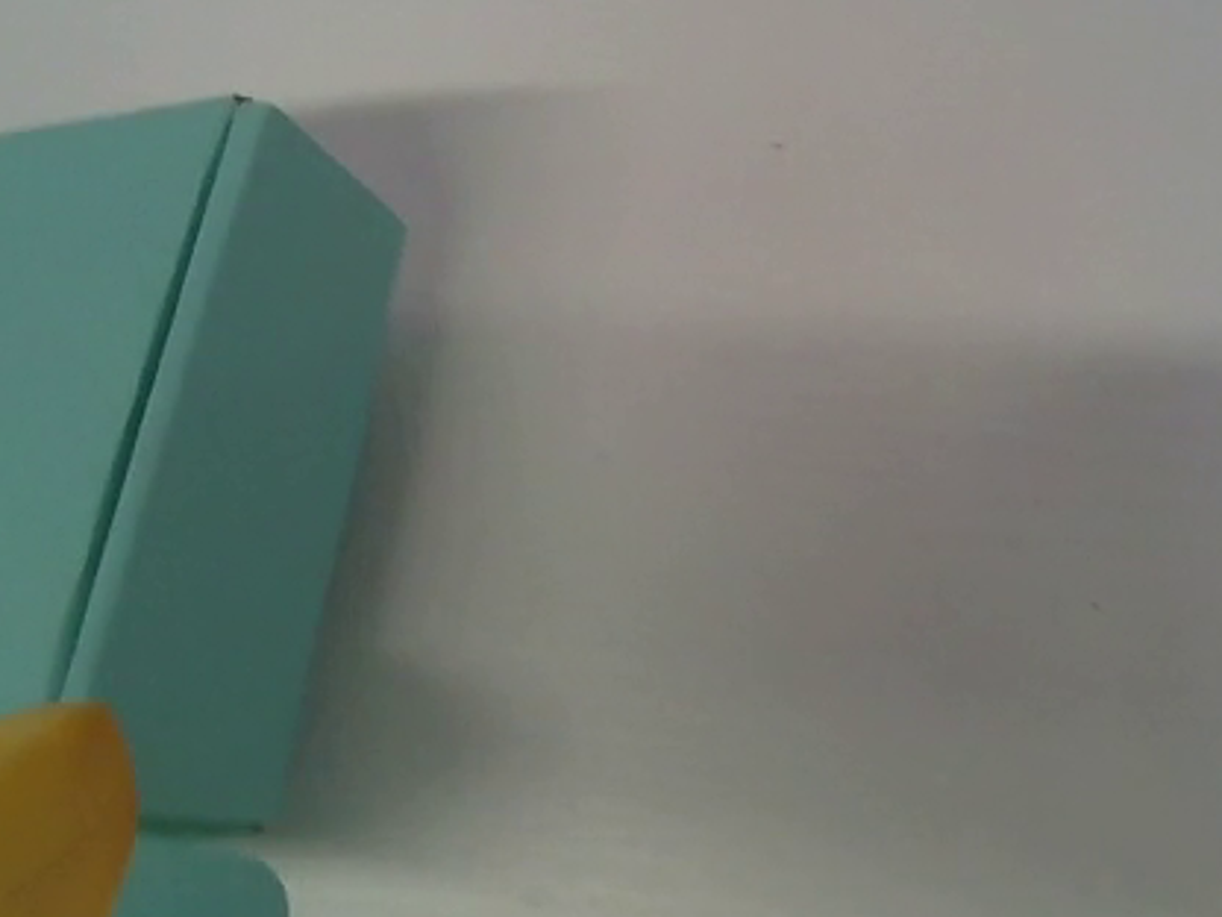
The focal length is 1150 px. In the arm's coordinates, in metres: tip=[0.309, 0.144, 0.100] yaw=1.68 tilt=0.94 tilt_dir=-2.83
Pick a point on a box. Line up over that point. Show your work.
Box: at (74, 351)
Where the gripper would land: (874, 807)
Gap right in the image ~ -0.099 m
Gap up in the image ~ 0.058 m
Image right, in the arm's axes = (cos(yaw), sin(yaw)) = (cos(1.68), sin(1.68)) = (-0.109, 0.994)
Image up, in the arm's axes = (-sin(yaw), cos(yaw)) = (-0.994, -0.109)
Move = gap right * image right + gap up * image up = -0.099 * (-0.109, 0.994) + 0.058 * (-0.994, -0.109) = (-0.047, -0.105) m
Goal = tip + move = (0.309, 0.144) + (-0.047, -0.105) = (0.262, 0.039) m
Length of the move = sqrt((-0.047)**2 + (-0.105)**2) = 0.115 m
Already lined up (within 0.02 m)? 0.115 >= 0.02, so no
